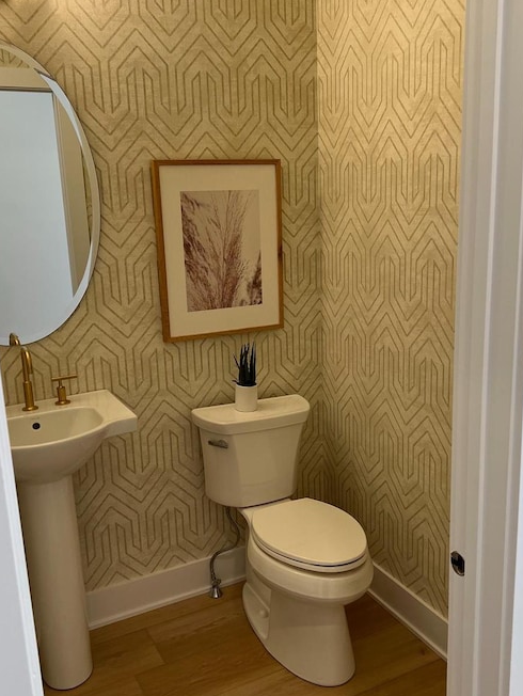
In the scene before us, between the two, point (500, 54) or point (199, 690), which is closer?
point (500, 54)

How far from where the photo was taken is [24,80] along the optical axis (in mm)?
2157

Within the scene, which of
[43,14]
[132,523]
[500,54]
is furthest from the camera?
[132,523]

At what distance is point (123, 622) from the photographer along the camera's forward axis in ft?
8.42

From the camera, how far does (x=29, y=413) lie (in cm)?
219

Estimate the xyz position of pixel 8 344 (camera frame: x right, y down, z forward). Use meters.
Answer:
(-0.80, -0.01, 2.23)

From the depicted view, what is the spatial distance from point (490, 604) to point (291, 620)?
1.17m

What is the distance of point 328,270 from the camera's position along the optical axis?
272 cm

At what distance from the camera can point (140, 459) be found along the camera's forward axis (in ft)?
8.29

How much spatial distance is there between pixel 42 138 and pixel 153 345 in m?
0.77

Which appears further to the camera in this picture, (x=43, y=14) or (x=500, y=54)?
(x=43, y=14)

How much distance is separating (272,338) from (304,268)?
1.01 feet

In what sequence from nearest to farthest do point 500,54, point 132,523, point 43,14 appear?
1. point 500,54
2. point 43,14
3. point 132,523

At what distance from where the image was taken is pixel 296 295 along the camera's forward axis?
2.73 m

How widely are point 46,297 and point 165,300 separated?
40cm

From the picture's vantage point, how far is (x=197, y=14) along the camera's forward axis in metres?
2.36

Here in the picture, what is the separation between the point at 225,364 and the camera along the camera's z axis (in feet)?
8.66

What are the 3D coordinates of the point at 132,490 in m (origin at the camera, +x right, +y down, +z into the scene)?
(-0.46, 0.51, 2.53)

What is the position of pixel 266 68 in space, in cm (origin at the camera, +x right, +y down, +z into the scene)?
(2, -101, 251)

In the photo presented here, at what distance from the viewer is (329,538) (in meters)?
2.19

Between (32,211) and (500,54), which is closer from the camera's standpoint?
(500,54)

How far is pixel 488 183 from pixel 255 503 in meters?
1.70

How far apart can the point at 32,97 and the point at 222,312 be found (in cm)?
95
